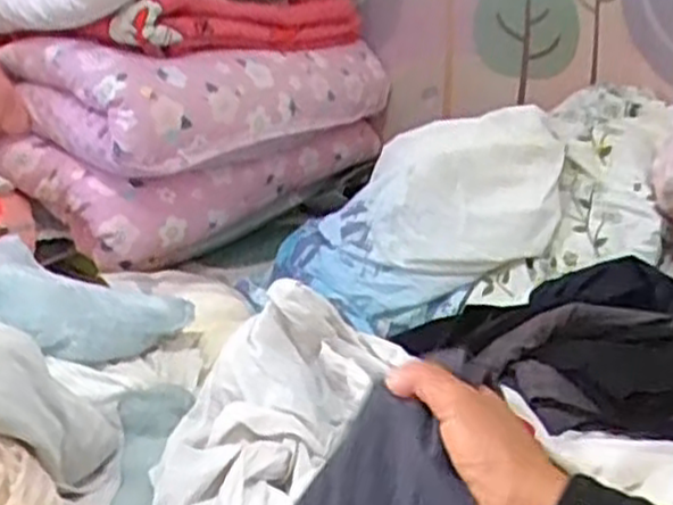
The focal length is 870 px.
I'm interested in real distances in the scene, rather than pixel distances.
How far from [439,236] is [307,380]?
0.431 metres

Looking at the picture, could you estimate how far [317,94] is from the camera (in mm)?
1391

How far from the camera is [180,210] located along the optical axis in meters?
1.274

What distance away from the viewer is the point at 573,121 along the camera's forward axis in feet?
4.141

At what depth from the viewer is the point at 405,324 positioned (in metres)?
1.111

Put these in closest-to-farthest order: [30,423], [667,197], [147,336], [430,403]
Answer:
[430,403], [30,423], [147,336], [667,197]

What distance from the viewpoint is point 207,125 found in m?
1.214

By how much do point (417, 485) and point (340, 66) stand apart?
1.167m

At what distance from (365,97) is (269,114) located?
0.981 feet

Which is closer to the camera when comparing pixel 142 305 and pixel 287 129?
pixel 142 305

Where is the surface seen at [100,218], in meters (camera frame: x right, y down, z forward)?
(-0.317, -0.045, 1.188)

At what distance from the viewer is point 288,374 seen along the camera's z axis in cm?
70.6

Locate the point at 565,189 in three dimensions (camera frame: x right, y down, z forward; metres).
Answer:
(0.302, -0.083, 1.139)

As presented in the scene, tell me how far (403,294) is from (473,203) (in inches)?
5.91

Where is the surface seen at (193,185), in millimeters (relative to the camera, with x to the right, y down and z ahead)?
(-207, -97, 1281)

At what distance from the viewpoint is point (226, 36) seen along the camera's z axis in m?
1.307

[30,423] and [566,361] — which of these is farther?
[566,361]

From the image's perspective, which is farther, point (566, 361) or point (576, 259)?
point (576, 259)

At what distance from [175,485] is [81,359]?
0.809ft

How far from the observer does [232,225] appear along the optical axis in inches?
55.96

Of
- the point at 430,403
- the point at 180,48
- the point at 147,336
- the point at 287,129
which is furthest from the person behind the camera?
the point at 287,129

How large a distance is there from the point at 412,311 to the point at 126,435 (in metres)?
0.454

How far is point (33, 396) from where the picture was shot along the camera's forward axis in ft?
2.206
